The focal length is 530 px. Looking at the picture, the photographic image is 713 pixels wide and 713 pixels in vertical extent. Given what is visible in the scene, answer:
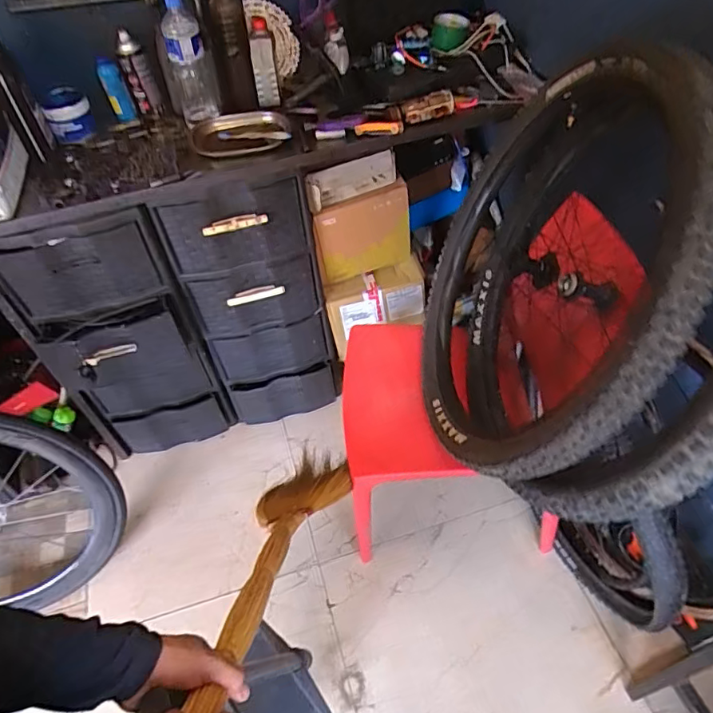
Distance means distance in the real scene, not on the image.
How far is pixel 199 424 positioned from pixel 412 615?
76.3 cm

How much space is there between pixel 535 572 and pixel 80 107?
149.8 cm

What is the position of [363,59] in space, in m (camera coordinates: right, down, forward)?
(0.016, -0.693, 1.202)

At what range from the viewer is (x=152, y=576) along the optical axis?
1.355 metres

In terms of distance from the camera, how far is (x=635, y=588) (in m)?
1.076

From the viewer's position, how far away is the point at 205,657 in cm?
53.2

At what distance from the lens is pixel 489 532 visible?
1.394 metres

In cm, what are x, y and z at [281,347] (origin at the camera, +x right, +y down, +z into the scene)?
(-20.3, -2.5, 140.8)

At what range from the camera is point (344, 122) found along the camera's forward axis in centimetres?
105.8

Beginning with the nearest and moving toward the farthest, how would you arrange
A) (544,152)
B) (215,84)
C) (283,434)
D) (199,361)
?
(544,152)
(215,84)
(199,361)
(283,434)

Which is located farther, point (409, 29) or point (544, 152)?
point (409, 29)

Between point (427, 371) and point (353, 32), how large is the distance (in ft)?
2.640

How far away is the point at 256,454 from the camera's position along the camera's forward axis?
61.36 inches

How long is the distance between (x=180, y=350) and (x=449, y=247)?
0.676 m

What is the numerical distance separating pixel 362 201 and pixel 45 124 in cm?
70.2

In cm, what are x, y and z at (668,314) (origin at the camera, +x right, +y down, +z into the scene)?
(34.2, -4.7, 58.3)

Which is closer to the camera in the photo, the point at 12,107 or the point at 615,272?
the point at 615,272

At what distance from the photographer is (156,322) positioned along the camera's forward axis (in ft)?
3.762

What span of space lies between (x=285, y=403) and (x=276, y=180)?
0.714 meters

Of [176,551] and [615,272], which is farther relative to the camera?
[176,551]

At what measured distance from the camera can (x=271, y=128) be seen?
3.612ft

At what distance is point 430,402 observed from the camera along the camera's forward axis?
109.4cm

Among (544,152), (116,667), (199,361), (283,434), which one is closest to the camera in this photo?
(116,667)
